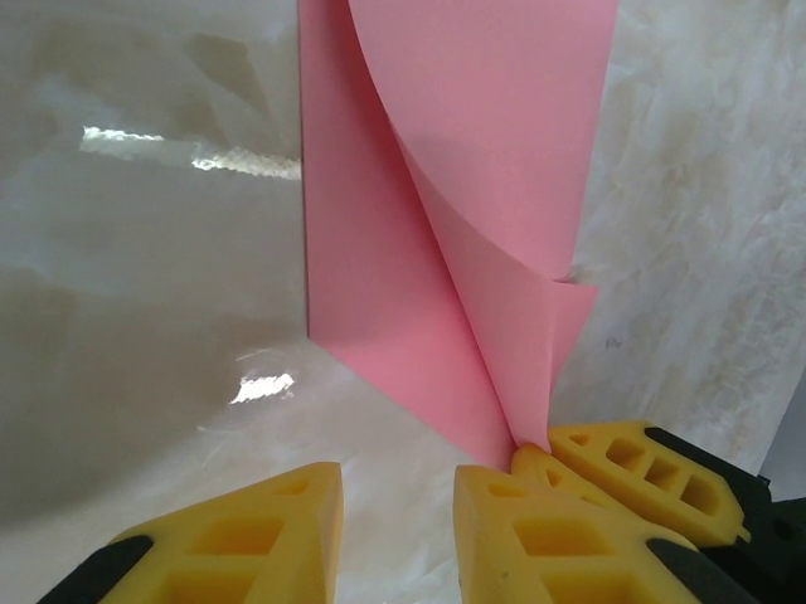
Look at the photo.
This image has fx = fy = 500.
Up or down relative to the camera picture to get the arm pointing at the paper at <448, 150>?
up
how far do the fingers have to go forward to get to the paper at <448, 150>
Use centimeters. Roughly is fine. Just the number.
5
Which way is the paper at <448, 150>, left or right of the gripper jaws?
right
